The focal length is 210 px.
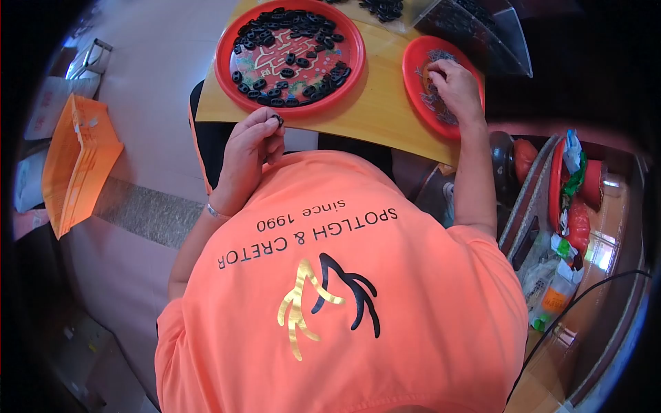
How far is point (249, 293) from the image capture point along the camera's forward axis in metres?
0.152

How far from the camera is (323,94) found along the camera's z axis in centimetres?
29.6

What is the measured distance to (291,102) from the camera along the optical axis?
11.40 inches

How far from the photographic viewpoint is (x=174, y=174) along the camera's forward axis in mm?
891

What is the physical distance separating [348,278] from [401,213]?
8.3 centimetres

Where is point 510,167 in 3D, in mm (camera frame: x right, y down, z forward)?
(750, -225, 665)

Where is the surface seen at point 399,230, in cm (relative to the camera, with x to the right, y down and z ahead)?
(5.7, 1.0, 18.6)

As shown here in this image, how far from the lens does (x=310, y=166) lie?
0.890 feet

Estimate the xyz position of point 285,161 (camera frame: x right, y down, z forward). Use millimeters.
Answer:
(-77, -88, 304)

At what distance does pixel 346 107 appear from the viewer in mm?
318

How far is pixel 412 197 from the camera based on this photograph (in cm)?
102.1

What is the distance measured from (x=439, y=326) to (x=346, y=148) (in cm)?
42.0

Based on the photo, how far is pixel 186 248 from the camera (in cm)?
26.4

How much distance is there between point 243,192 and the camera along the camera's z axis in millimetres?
241
